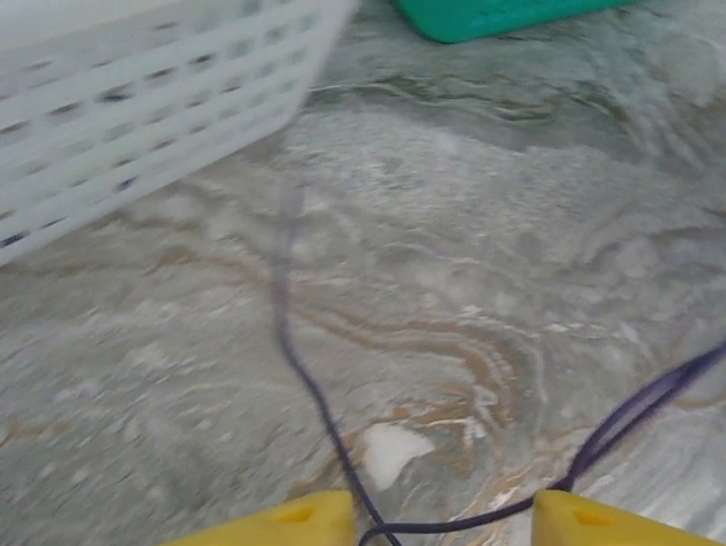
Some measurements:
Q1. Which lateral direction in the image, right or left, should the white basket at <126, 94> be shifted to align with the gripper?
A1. Right.

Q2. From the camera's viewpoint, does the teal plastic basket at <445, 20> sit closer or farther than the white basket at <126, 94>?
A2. Farther.

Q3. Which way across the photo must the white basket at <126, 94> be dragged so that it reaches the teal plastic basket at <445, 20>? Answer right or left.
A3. Right.

